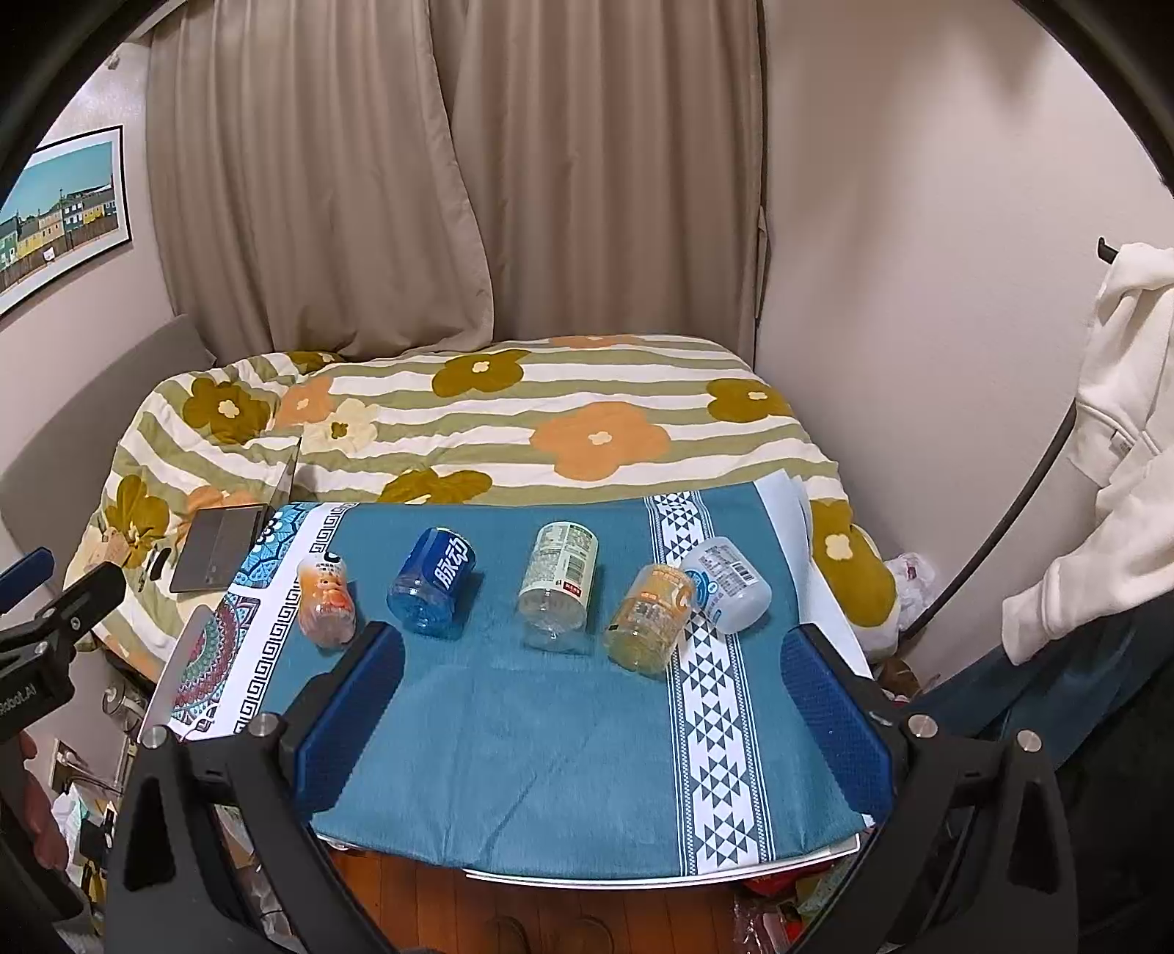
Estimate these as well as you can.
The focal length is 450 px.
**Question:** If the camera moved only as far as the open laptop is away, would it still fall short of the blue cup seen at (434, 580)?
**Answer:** No.

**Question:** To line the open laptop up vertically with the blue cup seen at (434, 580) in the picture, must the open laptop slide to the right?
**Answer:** Yes.

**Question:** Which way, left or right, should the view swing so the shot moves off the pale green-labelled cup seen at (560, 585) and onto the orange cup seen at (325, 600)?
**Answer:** Left.

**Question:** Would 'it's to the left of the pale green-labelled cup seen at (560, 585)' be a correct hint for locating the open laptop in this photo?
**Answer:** Yes.

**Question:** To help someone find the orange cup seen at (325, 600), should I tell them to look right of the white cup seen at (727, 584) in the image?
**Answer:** No.

